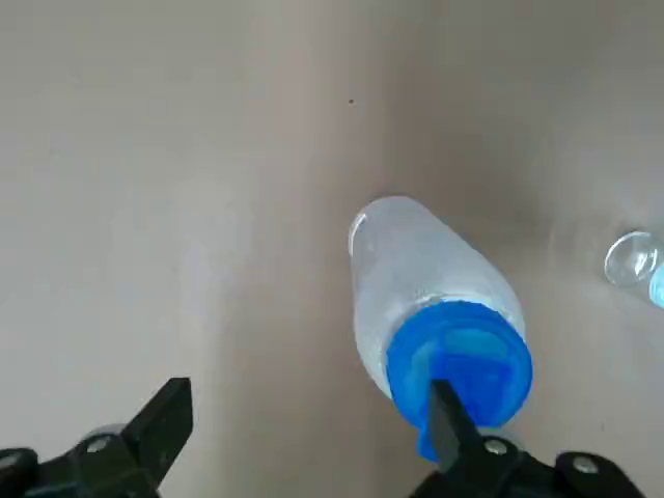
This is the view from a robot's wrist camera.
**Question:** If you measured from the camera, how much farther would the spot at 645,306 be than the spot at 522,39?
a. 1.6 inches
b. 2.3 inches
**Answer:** b

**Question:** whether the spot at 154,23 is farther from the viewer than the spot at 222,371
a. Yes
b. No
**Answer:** b

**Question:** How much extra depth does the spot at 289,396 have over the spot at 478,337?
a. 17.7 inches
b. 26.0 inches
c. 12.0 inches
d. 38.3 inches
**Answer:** c

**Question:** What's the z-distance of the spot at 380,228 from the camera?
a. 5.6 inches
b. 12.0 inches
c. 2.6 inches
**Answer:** b

